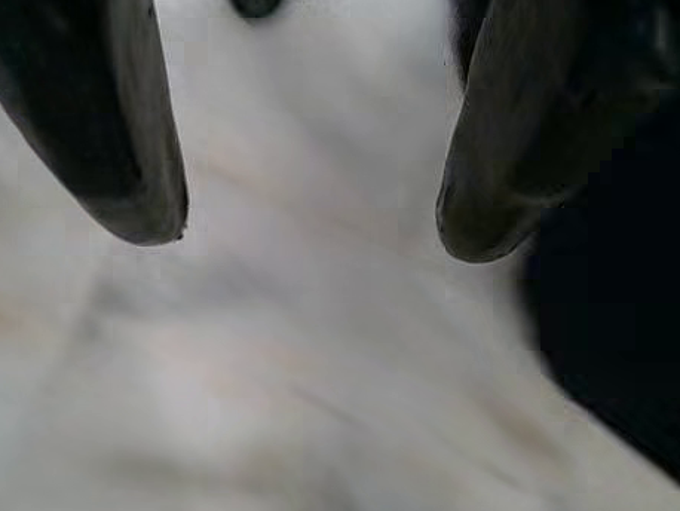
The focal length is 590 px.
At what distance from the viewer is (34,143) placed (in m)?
0.068

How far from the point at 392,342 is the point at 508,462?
0.665 feet

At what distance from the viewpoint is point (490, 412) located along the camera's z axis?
705mm

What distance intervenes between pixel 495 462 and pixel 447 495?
69mm

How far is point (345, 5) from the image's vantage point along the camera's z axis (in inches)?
24.15

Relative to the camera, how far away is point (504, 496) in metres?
0.708

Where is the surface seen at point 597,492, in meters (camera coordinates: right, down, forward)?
(0.313, 0.289, 0.726)

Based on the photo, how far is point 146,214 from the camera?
85 mm

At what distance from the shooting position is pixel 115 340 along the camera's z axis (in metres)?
0.608

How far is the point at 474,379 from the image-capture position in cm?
70.7

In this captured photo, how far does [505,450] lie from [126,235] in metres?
0.693

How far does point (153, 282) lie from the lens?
61.0 cm

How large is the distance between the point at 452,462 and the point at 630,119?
69.0 centimetres

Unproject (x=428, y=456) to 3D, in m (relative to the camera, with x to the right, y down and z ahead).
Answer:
(0.103, 0.236, 0.694)

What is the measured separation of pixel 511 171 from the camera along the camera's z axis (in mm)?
75

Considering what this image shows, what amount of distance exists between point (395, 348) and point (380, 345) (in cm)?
1.9

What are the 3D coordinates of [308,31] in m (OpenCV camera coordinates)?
(-0.033, -0.222, 0.603)
